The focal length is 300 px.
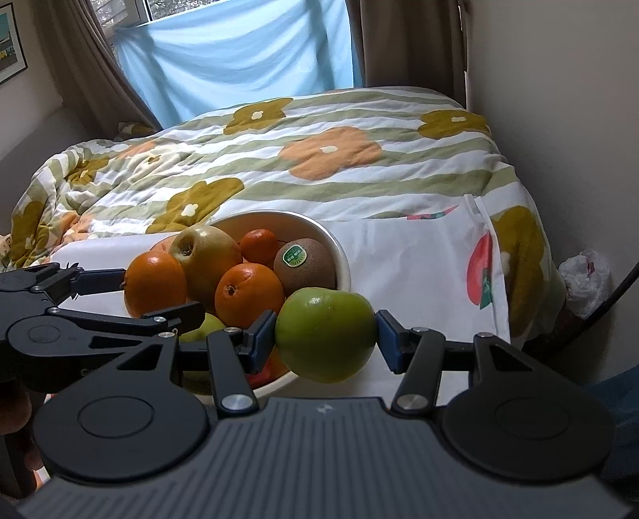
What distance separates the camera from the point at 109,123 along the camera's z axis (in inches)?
55.80

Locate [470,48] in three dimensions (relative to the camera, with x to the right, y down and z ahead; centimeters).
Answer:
(62.4, -84.0, 94.0)

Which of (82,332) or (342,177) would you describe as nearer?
(82,332)

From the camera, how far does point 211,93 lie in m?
1.42

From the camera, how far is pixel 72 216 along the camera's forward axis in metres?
0.87

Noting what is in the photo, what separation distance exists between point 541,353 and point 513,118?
2.473 feet

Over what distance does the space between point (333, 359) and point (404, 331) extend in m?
0.03

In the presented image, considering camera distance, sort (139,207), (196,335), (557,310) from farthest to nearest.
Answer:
(139,207) > (557,310) > (196,335)

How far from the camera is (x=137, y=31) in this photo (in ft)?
3.59

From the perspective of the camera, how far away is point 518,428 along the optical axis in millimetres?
41

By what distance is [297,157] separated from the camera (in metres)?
0.81

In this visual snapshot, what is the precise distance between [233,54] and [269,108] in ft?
1.79

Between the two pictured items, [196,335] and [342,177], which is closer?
[196,335]

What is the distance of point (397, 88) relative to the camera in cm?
111.4

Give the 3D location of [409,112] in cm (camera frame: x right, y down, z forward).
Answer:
(29.5, -46.0, 92.3)

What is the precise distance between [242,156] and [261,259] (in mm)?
694

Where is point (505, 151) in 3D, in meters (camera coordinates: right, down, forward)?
(0.675, -0.351, 0.913)

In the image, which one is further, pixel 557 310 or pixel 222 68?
pixel 222 68

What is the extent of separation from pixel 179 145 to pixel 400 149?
87.0 centimetres

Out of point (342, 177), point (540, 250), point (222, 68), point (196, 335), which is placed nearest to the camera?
point (196, 335)

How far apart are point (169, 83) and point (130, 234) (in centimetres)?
113.8

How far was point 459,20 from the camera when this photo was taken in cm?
88.7

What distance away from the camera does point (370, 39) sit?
1076 millimetres
